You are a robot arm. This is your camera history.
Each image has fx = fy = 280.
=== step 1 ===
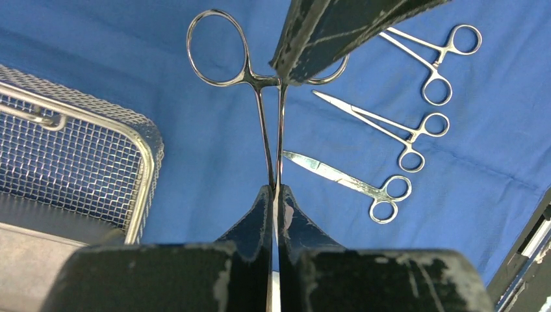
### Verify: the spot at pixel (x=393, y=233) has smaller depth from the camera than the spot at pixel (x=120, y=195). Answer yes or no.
no

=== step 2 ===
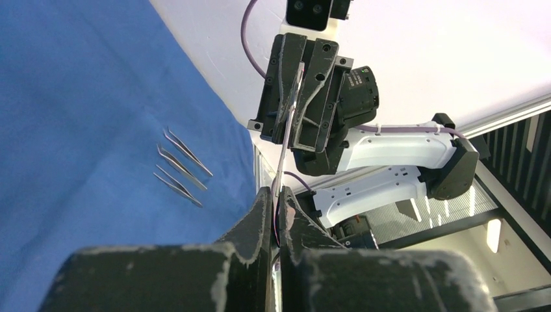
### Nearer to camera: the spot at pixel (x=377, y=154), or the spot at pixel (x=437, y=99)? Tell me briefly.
Looks like the spot at pixel (x=377, y=154).

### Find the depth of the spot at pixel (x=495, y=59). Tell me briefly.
Approximately 704 mm.

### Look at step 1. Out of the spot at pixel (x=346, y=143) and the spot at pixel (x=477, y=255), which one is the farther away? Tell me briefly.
The spot at pixel (x=477, y=255) is farther.

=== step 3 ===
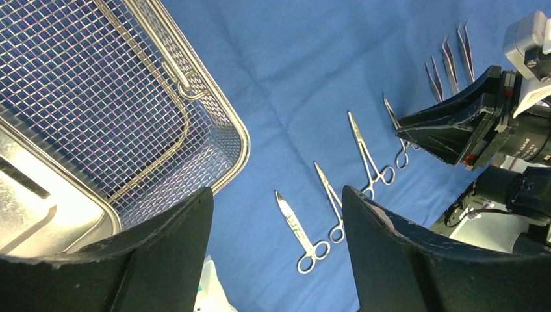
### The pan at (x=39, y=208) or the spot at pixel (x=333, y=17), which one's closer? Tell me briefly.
The pan at (x=39, y=208) is closer.

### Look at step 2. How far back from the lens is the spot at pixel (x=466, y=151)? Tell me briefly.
It's 411 mm away.

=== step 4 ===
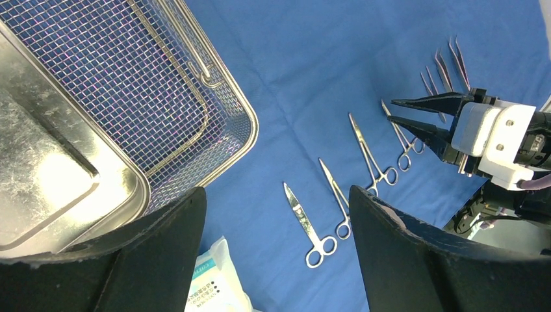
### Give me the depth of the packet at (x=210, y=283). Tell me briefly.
273 mm from the camera.

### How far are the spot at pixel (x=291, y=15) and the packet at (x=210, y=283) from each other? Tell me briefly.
Close to 291 mm.

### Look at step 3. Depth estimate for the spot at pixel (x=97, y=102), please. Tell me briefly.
199 mm.

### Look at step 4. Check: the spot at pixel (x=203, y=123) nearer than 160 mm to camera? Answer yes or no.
no

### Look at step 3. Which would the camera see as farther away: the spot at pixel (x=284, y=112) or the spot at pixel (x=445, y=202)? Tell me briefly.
Looks like the spot at pixel (x=445, y=202).

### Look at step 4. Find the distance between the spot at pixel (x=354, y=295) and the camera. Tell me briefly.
426 mm, roughly.

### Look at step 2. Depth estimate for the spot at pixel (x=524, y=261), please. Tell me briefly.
3091 mm, roughly.

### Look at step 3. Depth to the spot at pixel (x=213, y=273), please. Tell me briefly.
262 mm, roughly.

